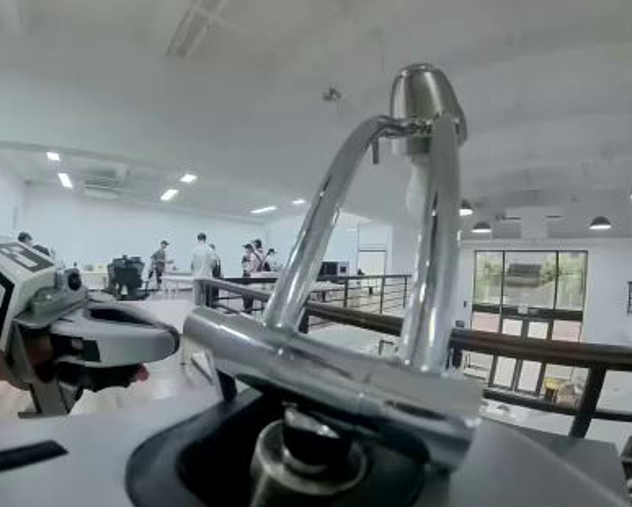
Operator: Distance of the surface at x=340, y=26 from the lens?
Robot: The camera is separated from the surface at x=340, y=26 by 211.0 cm.
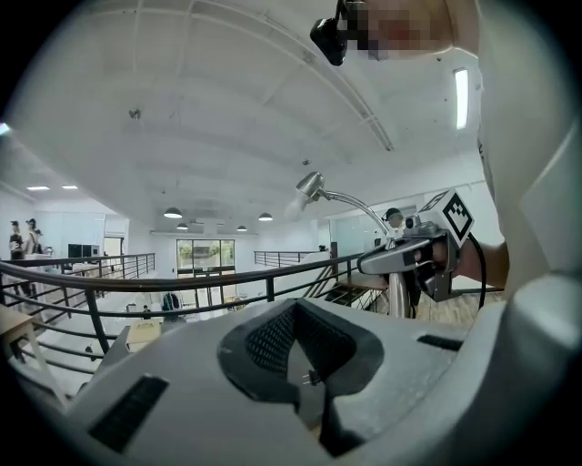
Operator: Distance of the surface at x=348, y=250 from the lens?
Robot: The camera is separated from the surface at x=348, y=250 by 581.4 cm.
